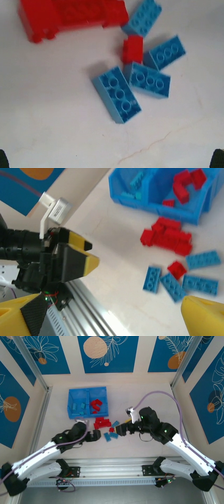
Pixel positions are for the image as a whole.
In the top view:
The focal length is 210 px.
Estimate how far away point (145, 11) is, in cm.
28.9
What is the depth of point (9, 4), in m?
0.229
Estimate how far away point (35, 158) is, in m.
0.217
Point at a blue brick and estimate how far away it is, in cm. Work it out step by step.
Location: (116, 94)
Opposite edges: (104, 72), (129, 119)
Apparent span = sqrt((129 - 104)^2 + (119 - 72)^2) = 53 px
Physical span ≈ 6.3 cm
Depth = focal length * physical span / apparent span = 210 * 6.3 / 53 = 25.0 cm
